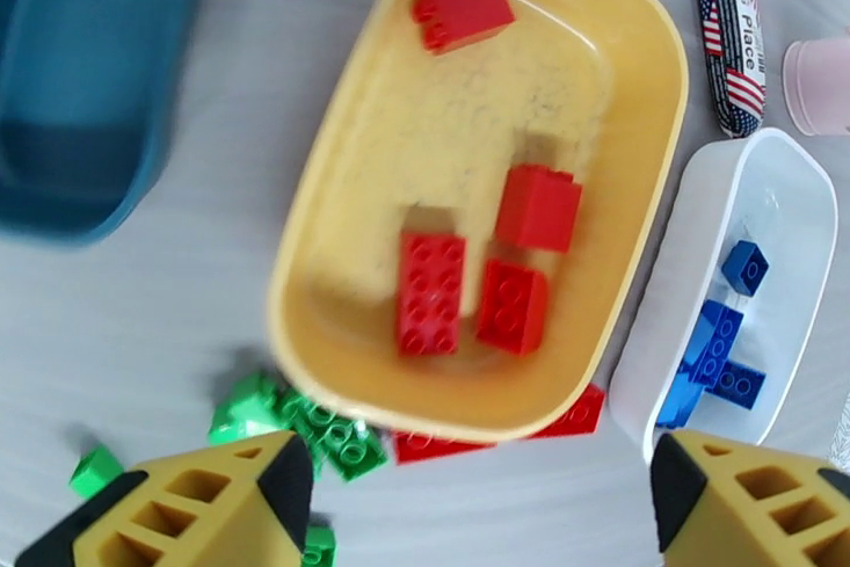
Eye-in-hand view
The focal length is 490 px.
To come at the small green lego at [320, 538] from its side facing the gripper, should you approach it from its right or left, in the camera's view? Right
Someone meant to say 'the left one' of the small red lego at [462, 9] and the small green lego at [320, 538], as the camera sees them, but said 'the right one' by mistake. Which did they intend, the small red lego at [462, 9] or the small green lego at [320, 538]? The small green lego
If one sentence says the yellow container at [578, 91] is not left of centre and another says the yellow container at [578, 91] is not right of centre, which sentence is wrong, the first or the second? The second
